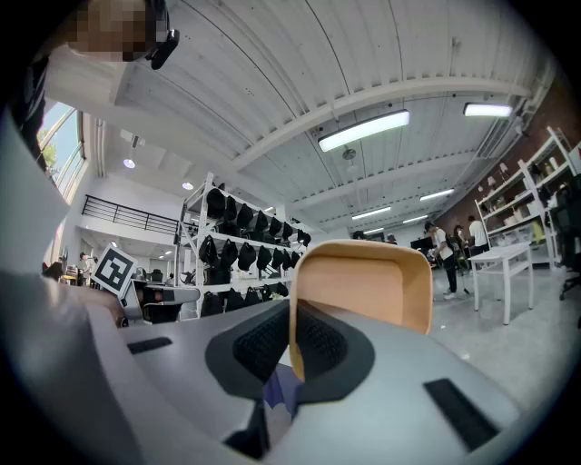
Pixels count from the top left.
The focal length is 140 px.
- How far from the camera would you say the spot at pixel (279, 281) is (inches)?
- Its depth is about 61.6 inches.
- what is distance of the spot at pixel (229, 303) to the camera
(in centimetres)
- That's 91.9 centimetres.
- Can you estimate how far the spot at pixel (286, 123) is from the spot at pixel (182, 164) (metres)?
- ~2.119 metres
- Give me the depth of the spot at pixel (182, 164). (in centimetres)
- The depth is 204.0 centimetres.
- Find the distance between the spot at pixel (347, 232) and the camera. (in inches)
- Maybe 201.4 inches.
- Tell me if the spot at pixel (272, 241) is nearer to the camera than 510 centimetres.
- yes
